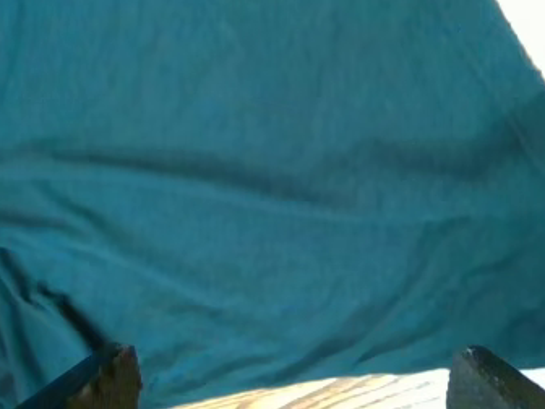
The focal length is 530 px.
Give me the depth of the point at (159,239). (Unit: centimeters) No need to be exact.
34 cm
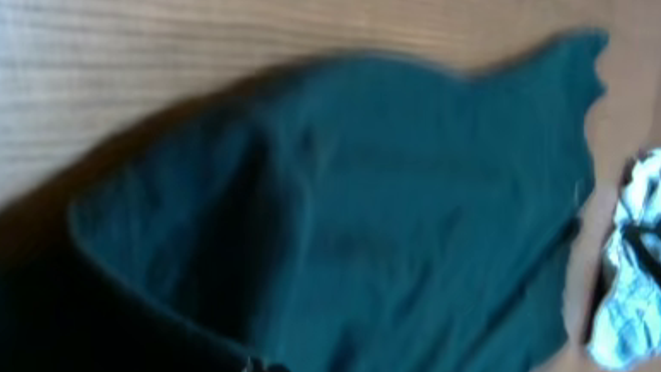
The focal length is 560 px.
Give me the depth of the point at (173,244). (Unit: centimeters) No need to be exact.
16 cm
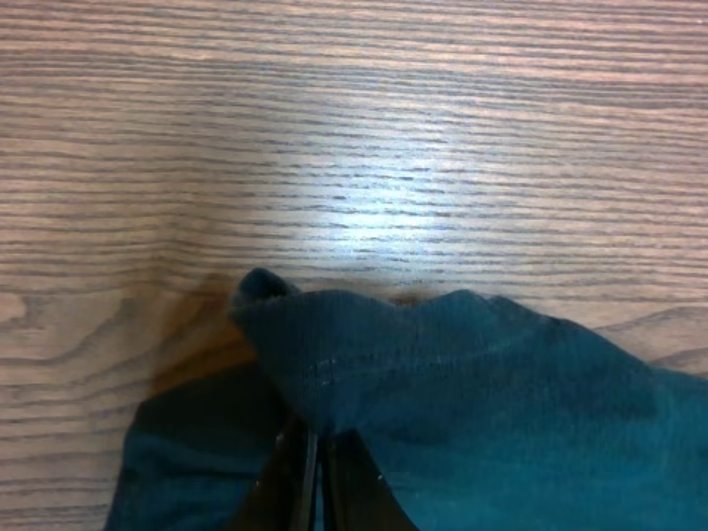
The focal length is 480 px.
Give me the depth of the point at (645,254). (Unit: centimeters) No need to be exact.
21 cm
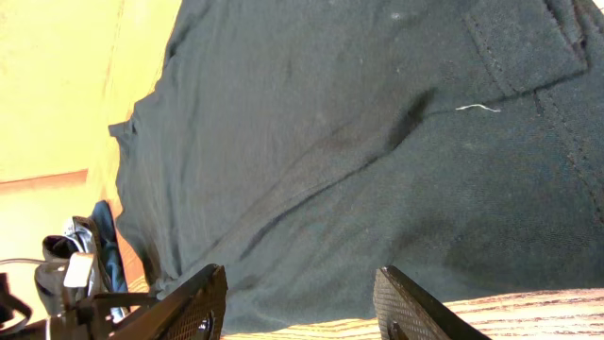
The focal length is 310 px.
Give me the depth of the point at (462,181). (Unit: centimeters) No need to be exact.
13 cm
